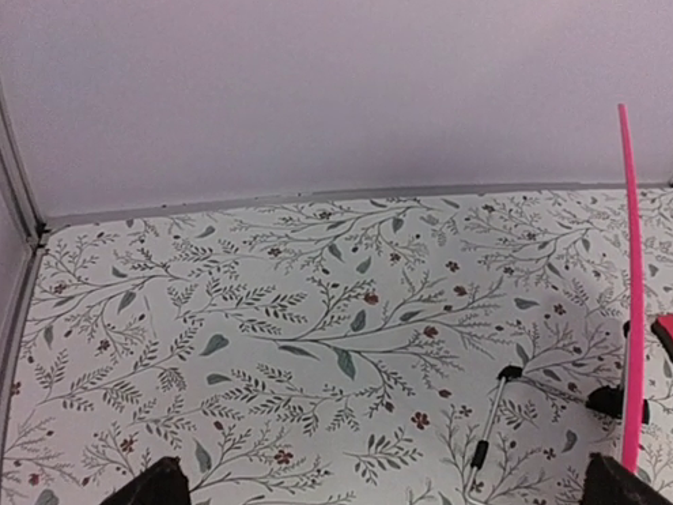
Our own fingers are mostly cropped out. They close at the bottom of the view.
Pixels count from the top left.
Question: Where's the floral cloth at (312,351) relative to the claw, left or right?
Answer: left

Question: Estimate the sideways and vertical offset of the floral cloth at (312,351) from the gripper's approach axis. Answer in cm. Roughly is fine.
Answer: 7 centimeters to the left and 19 centimeters down

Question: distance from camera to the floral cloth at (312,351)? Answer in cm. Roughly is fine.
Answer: 44 centimeters

